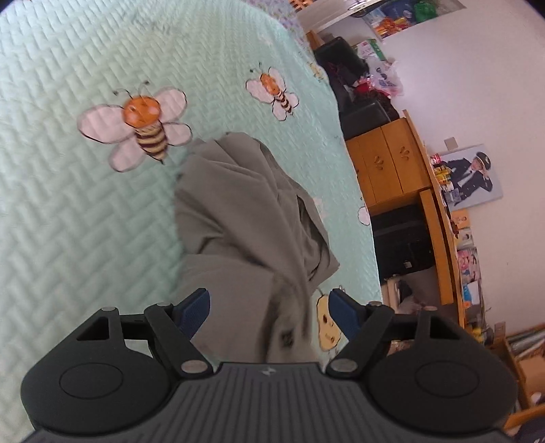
farther one between point (323, 348) and point (378, 131): Point (378, 131).
point (237, 113) depth: 35.6 cm.
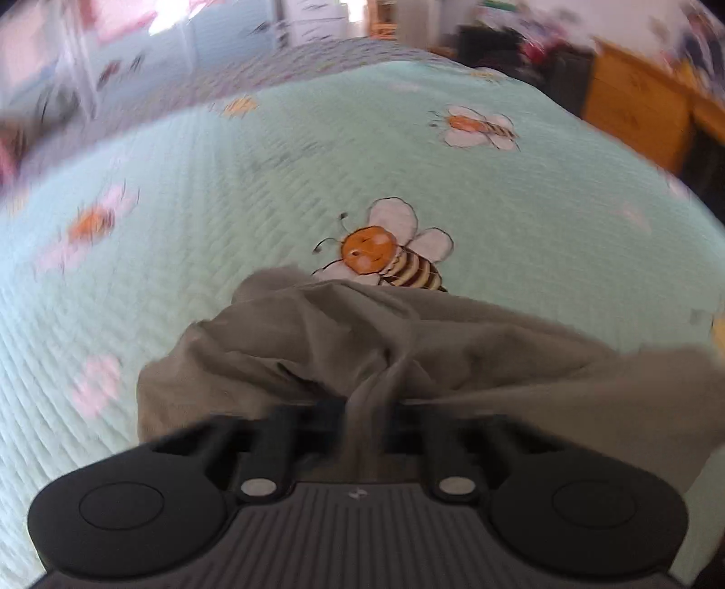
farther one between point (431, 246) and point (426, 167): Point (426, 167).
point (596, 325) depth: 20.5 cm.
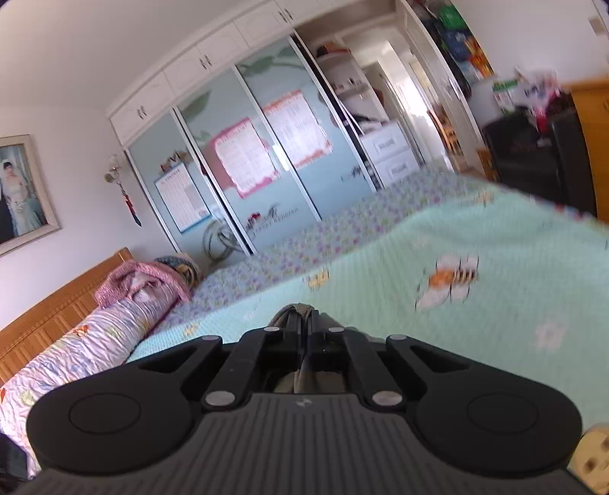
farther one between point (423, 179) and point (295, 88): Point (295, 88).
point (161, 242) depth: 252.7 cm.
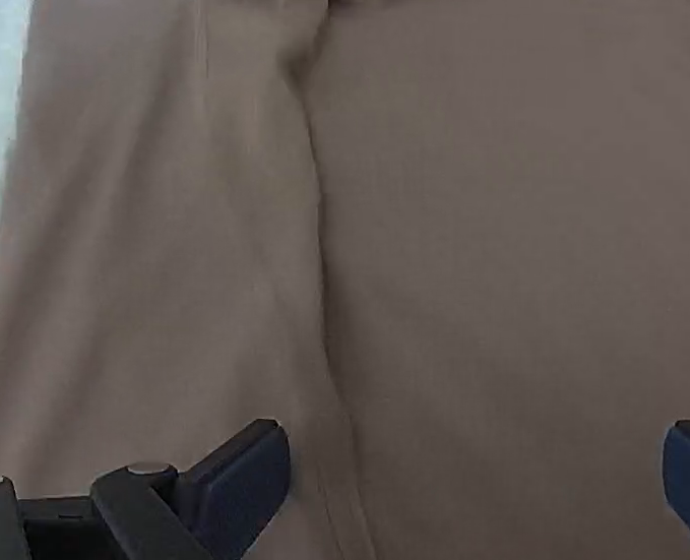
farther one between point (253, 376) and point (524, 161): Point (524, 161).
point (527, 486) depth: 16.2 cm.
